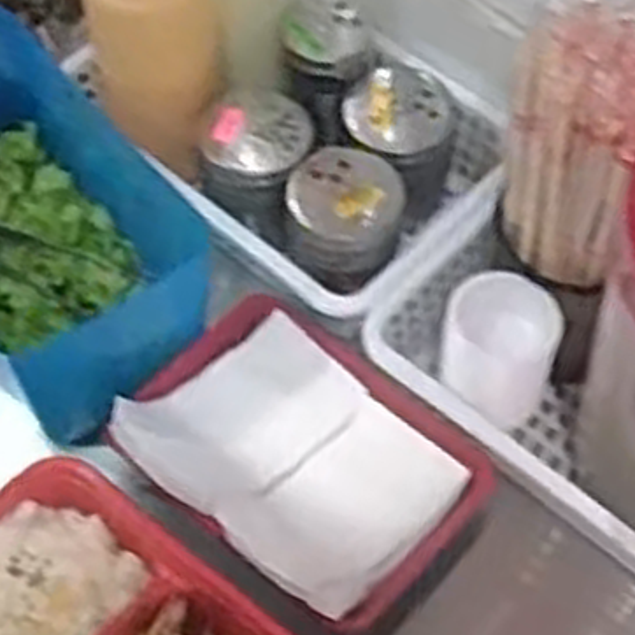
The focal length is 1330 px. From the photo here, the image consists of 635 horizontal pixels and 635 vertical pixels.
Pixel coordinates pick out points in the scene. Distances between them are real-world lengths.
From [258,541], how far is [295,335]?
12.8cm

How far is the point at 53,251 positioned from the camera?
778 millimetres

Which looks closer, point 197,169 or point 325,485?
point 325,485

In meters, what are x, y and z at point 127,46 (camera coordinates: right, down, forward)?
(-0.100, -0.143, 0.722)

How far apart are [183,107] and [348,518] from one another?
24.8 cm

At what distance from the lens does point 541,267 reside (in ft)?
2.194

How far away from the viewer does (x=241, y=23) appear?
0.773 m

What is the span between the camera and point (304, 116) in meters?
0.758

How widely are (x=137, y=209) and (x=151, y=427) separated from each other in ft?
0.448

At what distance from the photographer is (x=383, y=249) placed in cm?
73.6

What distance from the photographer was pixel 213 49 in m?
0.741

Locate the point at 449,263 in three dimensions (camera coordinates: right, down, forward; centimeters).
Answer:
(7.3, -2.9, 72.7)

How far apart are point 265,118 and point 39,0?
0.220m

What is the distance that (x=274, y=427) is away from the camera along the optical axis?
710mm

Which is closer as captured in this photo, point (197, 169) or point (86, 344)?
point (86, 344)

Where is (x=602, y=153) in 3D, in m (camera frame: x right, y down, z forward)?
(0.127, -0.073, 0.592)

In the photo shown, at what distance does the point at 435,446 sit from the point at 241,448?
0.103 metres

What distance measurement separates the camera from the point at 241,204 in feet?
2.477

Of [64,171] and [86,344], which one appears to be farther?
[64,171]

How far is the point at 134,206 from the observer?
0.751 meters

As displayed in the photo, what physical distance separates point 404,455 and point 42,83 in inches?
11.53
